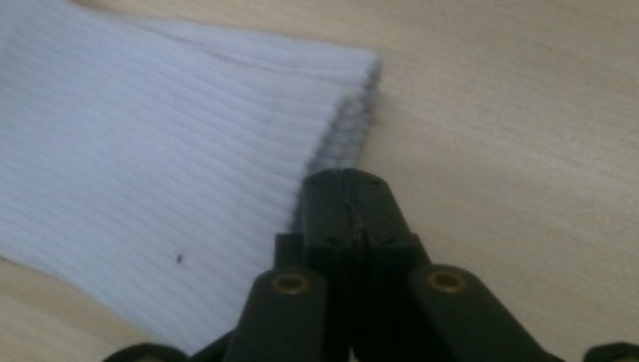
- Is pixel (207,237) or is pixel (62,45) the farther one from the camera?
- pixel (62,45)
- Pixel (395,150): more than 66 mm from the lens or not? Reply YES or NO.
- YES
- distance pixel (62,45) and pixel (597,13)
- 147 mm
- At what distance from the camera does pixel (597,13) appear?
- 123 mm
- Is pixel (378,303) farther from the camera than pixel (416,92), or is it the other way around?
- pixel (416,92)
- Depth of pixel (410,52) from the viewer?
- 128 mm
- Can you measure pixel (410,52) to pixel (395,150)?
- 27 mm
